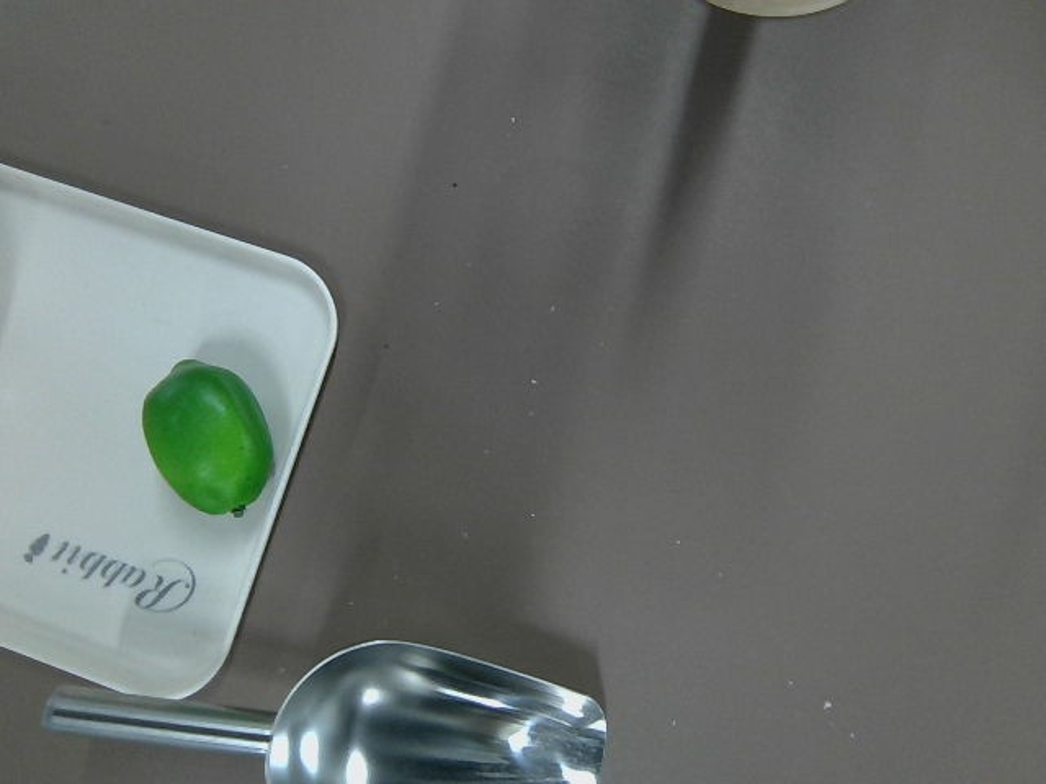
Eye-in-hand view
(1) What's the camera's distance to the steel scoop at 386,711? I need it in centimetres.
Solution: 34 cm.
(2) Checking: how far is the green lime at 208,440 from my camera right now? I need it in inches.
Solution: 13 in.
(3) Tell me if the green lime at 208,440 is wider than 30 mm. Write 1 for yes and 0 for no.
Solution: 1
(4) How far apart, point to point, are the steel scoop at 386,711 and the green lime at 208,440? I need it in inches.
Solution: 6 in.
